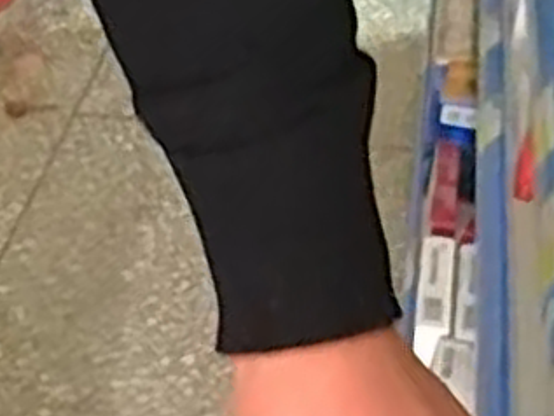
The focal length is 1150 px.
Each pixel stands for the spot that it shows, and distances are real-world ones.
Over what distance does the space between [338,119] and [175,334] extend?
35.34 inches

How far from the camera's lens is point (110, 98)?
156.7cm

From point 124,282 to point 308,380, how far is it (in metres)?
1.002

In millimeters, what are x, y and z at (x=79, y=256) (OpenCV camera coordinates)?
(-241, 59, 1392)

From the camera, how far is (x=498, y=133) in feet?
3.350

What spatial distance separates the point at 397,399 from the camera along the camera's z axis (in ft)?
1.087

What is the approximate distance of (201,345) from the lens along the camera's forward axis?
1.217 m

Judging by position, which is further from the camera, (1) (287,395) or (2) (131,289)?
(2) (131,289)

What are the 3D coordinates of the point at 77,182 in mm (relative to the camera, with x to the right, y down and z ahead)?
(-261, -33, 1499)

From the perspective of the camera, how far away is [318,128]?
1.180ft

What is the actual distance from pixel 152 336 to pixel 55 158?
0.418 metres

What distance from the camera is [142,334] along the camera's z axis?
1240mm

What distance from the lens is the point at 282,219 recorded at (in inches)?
14.07

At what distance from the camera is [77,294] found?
52.28 inches

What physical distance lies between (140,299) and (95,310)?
0.193 feet

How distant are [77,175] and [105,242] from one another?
0.492 feet

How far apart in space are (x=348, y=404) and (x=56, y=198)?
3.982 ft

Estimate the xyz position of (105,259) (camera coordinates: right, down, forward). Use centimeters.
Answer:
(-20.5, 6.2, 136.9)

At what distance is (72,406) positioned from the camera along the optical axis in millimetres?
1198
